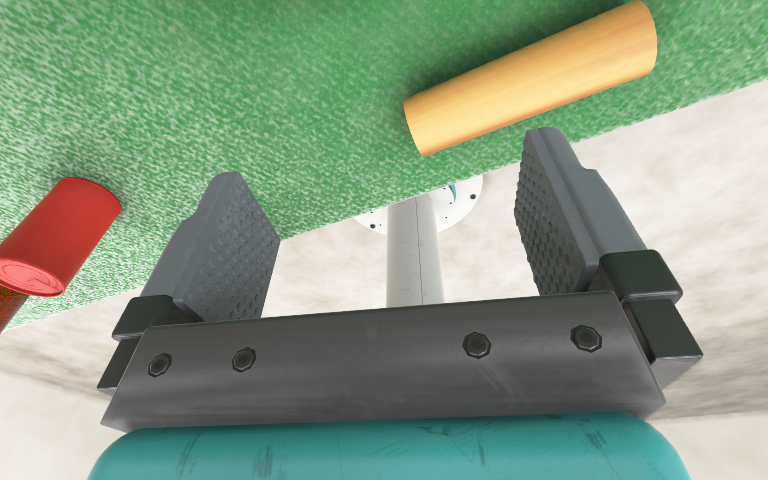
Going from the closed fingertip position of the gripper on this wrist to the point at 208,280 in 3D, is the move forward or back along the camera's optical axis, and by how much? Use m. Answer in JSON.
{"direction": "back", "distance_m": 0.030}

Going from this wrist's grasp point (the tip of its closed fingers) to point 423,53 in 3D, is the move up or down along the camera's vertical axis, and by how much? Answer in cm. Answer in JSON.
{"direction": "up", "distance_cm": 14.1}

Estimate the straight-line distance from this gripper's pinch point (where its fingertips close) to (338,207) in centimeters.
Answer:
31.5

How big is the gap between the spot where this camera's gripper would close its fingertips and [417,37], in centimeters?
22.2

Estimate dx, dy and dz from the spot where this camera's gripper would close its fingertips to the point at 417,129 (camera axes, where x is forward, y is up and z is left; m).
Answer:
(0.169, 0.076, -0.028)

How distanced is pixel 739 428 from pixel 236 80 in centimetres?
519.0

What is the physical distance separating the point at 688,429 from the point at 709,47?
4.851 metres

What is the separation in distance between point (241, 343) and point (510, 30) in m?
0.316

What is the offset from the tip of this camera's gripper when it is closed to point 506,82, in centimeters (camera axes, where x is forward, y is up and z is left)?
(14.2, 10.4, -9.4)

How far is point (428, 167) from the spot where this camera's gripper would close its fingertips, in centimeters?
27.3

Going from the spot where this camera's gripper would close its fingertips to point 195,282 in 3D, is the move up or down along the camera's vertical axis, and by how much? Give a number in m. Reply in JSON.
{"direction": "down", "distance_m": 0.029}

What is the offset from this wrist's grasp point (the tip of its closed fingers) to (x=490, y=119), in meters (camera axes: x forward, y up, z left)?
(0.158, 0.081, -0.086)

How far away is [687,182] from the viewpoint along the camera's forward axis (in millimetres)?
1351

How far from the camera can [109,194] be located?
1.388 feet

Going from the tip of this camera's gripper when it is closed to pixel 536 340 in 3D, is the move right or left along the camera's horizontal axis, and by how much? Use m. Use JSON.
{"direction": "right", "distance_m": 0.026}

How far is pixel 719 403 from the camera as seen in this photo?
3.336 metres

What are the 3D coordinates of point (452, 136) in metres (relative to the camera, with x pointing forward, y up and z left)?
(0.301, 0.088, -0.058)

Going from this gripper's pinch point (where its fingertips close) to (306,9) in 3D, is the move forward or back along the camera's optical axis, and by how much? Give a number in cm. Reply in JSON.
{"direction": "forward", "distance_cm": 14.7}

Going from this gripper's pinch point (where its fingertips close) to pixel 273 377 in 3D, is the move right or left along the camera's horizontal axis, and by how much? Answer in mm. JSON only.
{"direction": "left", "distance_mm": 20}

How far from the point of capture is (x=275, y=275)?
6.094ft
